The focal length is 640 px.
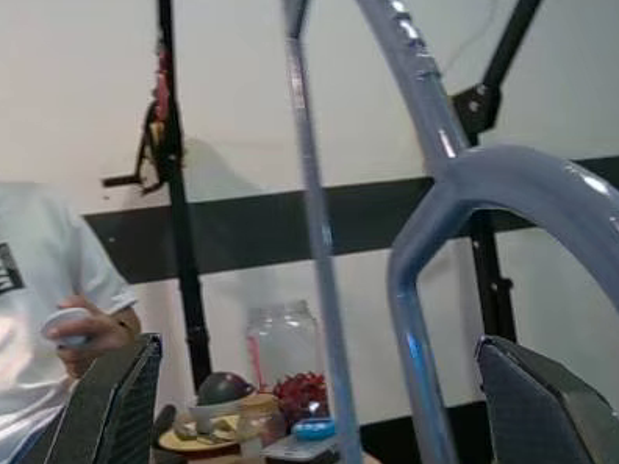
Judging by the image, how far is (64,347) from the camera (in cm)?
85.1

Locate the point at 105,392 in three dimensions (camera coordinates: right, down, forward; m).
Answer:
(-0.028, 0.022, 0.084)

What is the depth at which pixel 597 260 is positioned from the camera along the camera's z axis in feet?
0.296

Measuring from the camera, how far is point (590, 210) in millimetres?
91

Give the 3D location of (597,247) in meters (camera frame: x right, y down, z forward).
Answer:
(0.039, 0.002, 0.090)

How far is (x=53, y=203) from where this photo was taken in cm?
102.9

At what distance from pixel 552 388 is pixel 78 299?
91.9 centimetres

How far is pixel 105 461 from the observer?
0.072 m

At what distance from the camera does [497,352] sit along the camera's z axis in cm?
10.2

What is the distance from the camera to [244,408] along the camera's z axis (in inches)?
41.75

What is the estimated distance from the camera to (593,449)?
76 mm

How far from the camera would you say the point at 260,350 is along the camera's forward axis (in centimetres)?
113.9

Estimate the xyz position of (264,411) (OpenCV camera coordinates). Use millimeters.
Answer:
(-75, 301, 1039)
